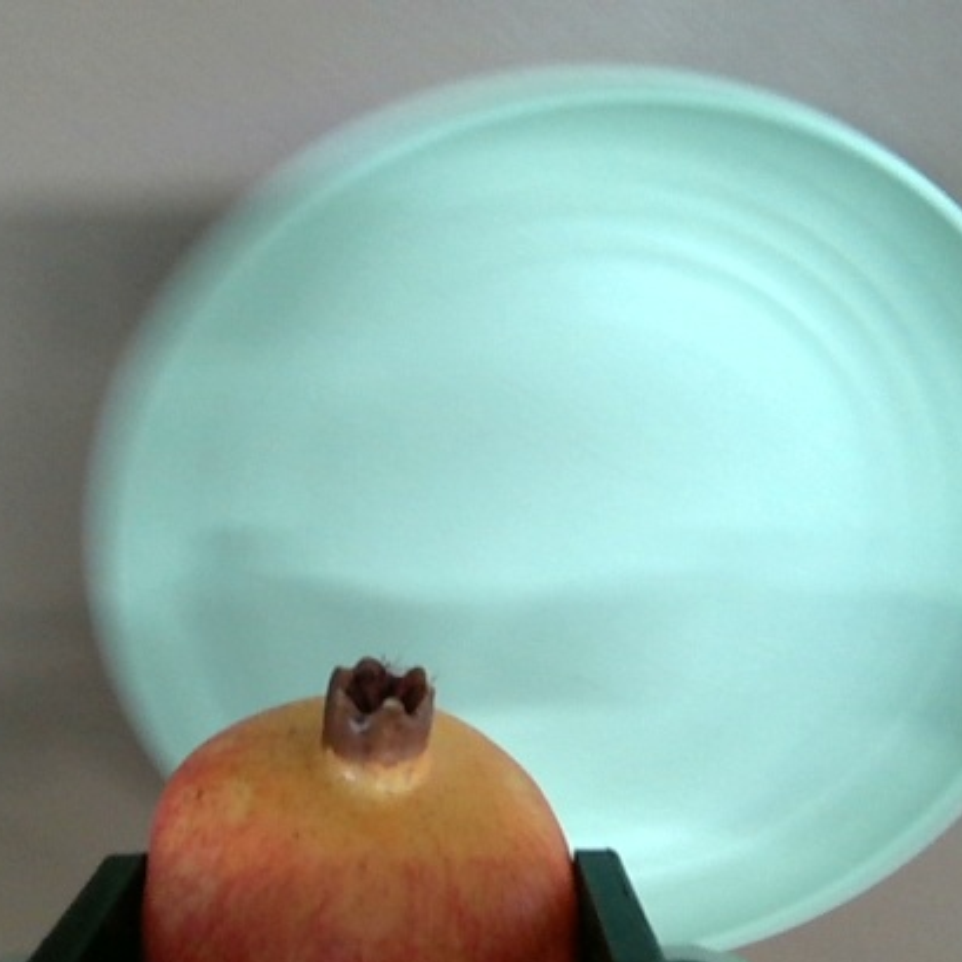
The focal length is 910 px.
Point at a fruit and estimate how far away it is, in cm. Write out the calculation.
Pixel: (358, 911)
Endpoints: (147, 893), (572, 893)
Span in the image = 572 - 147 = 425 px
Actual span ~ 6.8 cm
Distance = focal length * actual span / span in the image = 910 * 6.8 / 425 = 14.6 cm
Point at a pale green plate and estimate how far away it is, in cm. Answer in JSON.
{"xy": [610, 398], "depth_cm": 21.0}
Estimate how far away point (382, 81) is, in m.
0.19
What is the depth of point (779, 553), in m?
0.22
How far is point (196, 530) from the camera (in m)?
0.22
